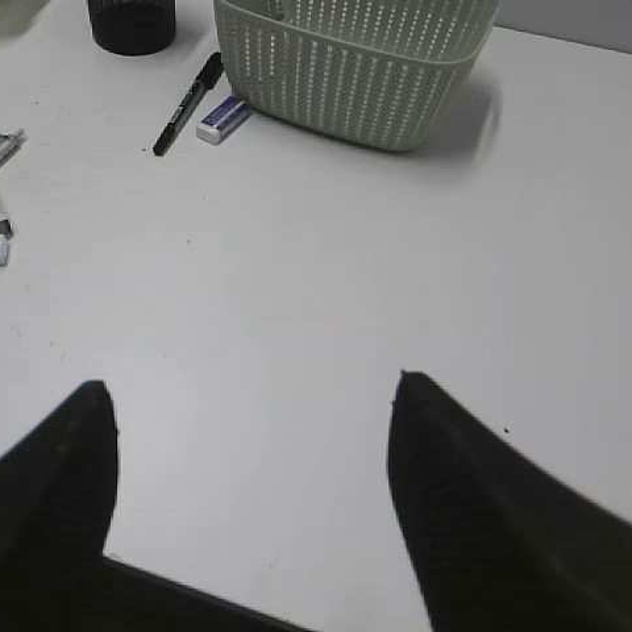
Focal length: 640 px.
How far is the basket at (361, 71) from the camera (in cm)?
49.5
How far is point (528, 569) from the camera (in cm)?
6.8
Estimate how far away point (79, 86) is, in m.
0.550
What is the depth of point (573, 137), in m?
0.538
